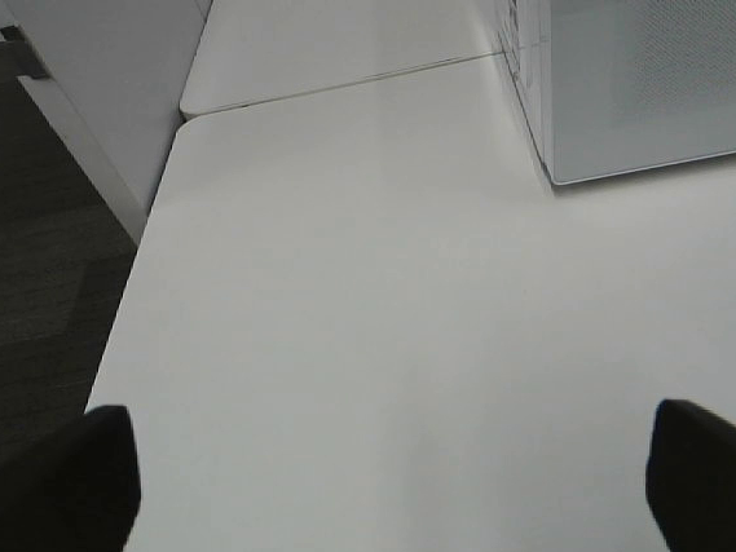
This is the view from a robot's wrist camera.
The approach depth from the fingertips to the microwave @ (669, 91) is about 377 millimetres.
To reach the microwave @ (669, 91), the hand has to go right.
